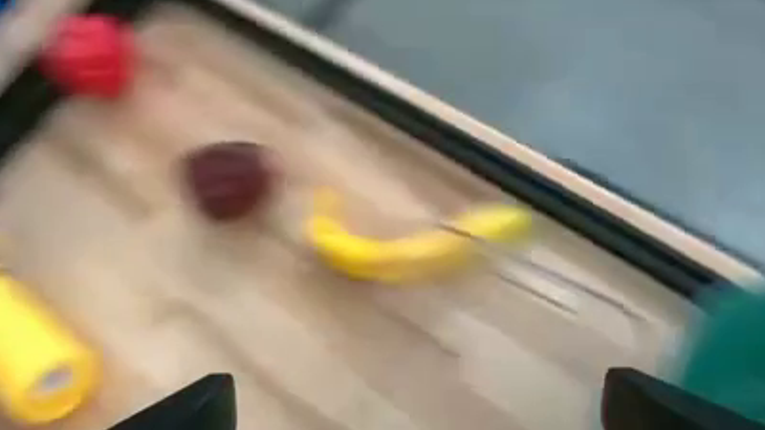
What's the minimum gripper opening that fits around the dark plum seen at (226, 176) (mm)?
Approximately 66mm.
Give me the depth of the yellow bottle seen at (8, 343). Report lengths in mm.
Approximately 489mm.
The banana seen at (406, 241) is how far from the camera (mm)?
Approximately 462mm.
